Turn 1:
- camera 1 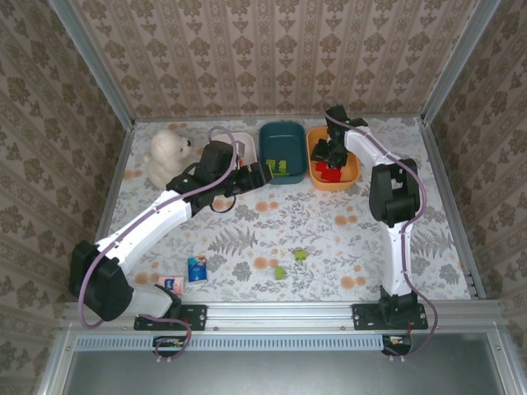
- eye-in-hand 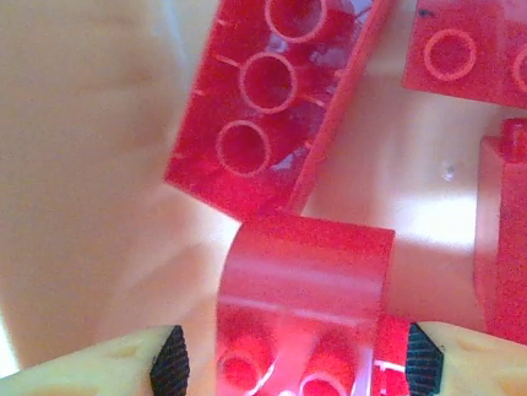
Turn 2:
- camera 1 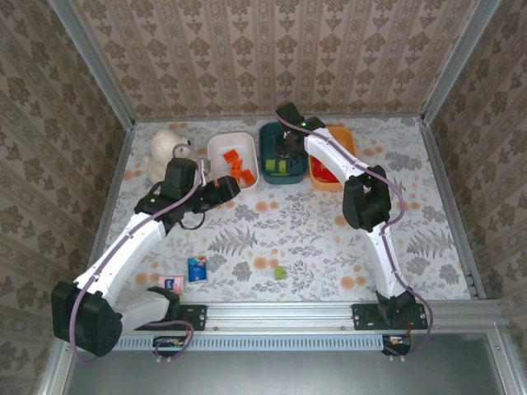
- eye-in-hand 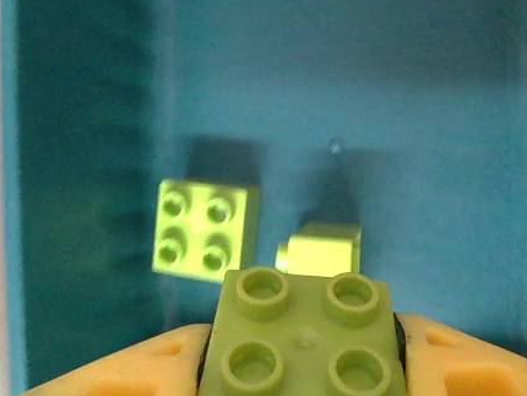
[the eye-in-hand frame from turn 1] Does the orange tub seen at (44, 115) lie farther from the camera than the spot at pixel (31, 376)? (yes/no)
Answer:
Yes.
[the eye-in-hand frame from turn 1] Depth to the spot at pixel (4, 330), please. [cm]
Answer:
Around 8.8 centimeters.
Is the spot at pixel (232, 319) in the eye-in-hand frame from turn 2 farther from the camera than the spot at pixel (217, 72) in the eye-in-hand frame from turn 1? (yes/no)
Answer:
No.
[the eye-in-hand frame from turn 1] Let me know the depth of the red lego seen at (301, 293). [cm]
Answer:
Around 9.2 centimeters.
